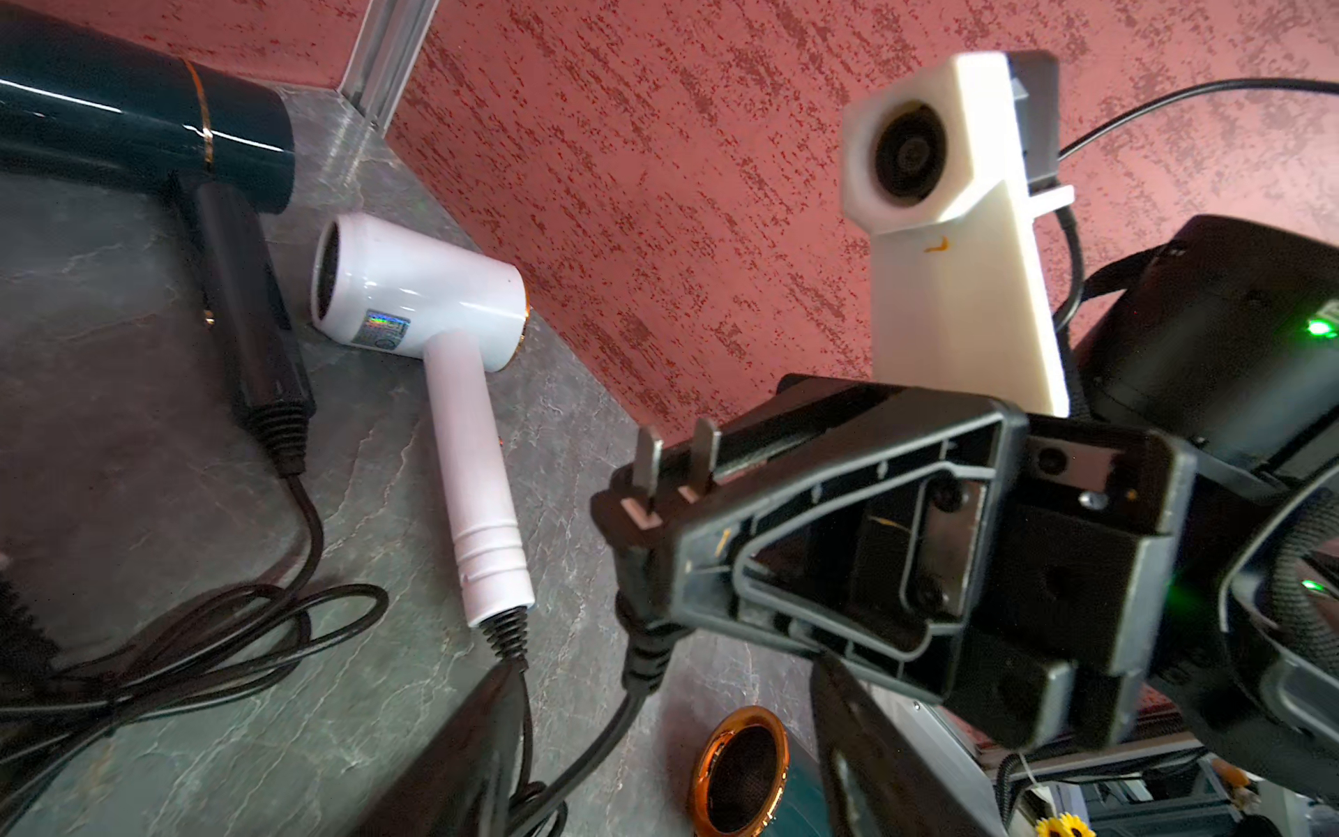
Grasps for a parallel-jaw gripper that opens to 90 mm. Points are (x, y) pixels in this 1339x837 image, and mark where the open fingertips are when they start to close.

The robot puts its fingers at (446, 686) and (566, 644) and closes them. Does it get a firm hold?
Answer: No

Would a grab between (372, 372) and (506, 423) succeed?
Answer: Yes

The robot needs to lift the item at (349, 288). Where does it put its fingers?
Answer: [[381, 387], [499, 395]]

